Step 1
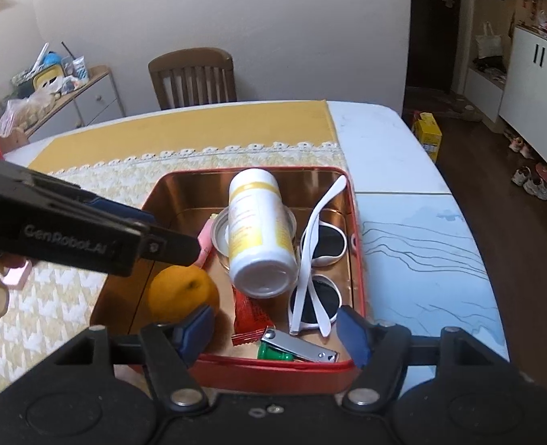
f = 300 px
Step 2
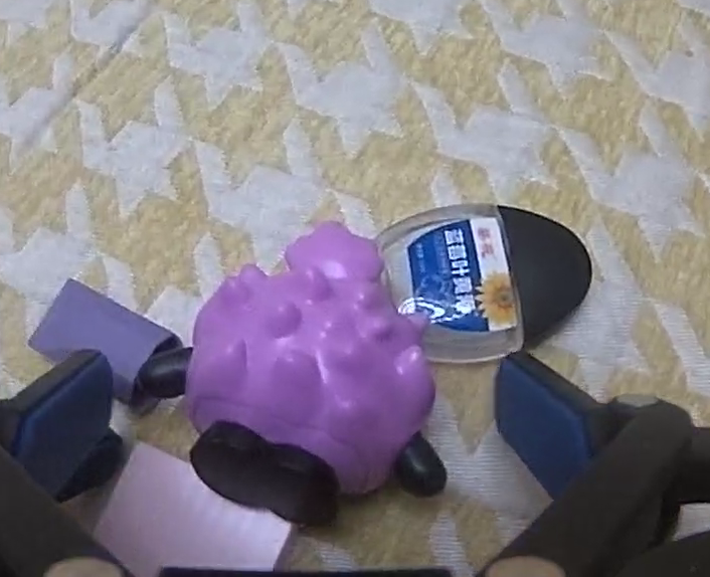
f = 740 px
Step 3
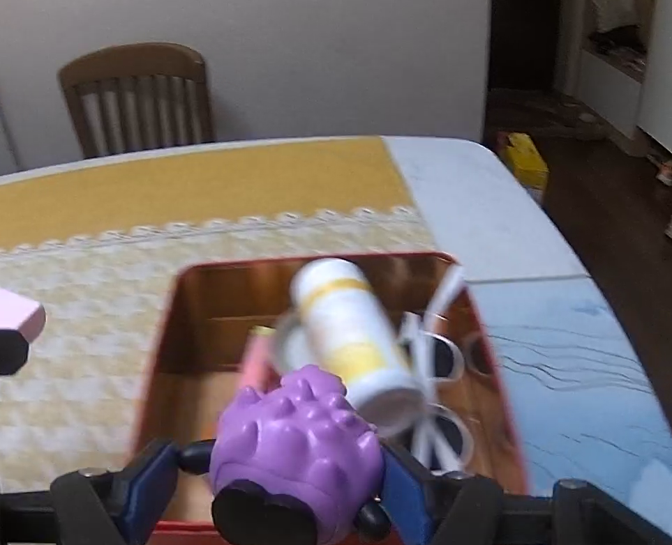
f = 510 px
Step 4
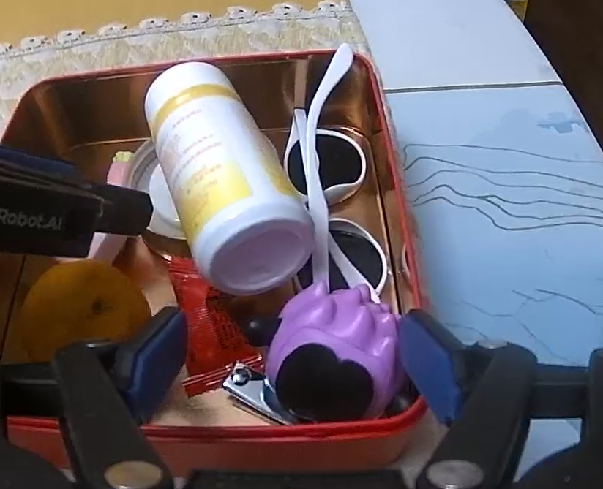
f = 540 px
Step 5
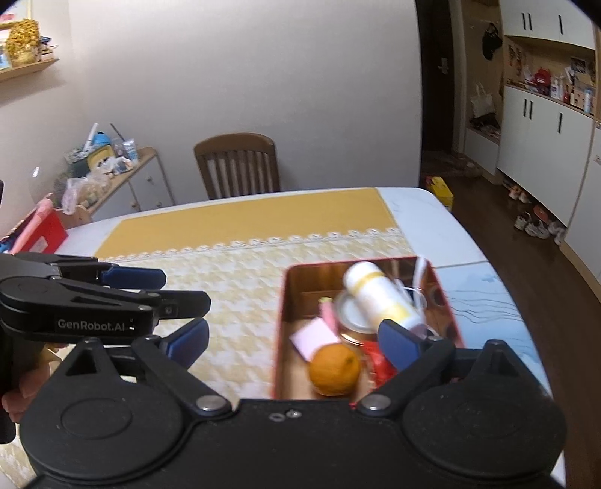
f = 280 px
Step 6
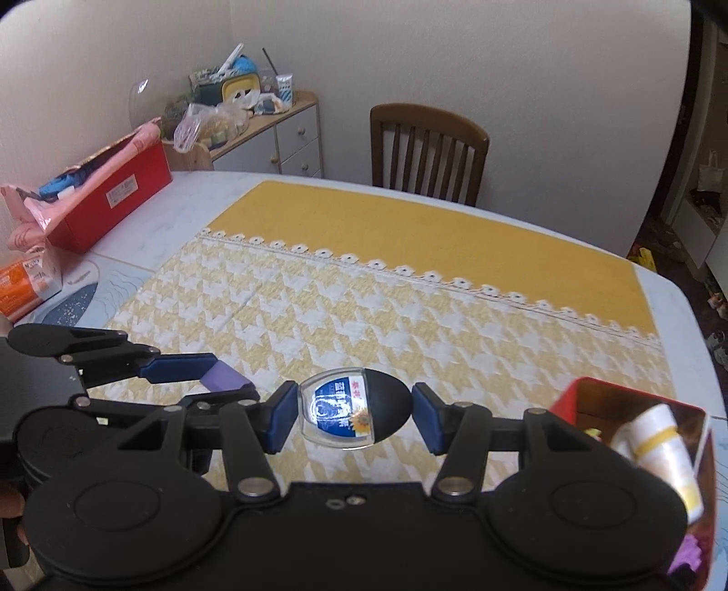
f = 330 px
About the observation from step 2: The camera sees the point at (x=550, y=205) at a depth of eight inches.
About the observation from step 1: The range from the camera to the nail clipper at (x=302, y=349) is eight inches.
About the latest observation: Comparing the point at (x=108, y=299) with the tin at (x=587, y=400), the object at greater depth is the point at (x=108, y=299).
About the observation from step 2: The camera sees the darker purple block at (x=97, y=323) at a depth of seven inches.
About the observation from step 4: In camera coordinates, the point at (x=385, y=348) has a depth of seven inches.
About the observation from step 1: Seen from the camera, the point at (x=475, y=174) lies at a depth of sixty-one inches.
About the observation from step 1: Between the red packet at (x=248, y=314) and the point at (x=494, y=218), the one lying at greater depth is the point at (x=494, y=218).
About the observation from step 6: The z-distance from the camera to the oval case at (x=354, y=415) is five inches.
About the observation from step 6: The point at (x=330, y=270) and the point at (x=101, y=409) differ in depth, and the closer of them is the point at (x=101, y=409).
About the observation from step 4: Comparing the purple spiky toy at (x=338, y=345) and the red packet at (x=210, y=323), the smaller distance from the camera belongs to the purple spiky toy.
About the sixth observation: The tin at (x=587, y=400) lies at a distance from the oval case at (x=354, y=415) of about nine inches.
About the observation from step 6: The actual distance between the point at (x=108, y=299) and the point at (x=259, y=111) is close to thirty-two inches.
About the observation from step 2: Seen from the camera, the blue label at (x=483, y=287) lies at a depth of seven inches.
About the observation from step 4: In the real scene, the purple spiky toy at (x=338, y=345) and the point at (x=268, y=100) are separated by six inches, point to point.
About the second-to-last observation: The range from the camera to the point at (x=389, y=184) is fifty-two inches.
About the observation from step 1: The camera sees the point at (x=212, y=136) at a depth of eighteen inches.
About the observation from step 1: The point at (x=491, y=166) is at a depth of sixty-three inches.
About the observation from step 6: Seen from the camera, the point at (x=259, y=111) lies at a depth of thirty-six inches.
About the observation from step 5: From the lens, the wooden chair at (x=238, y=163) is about forty-eight inches away.
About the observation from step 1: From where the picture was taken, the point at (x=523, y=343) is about thirty-one inches away.
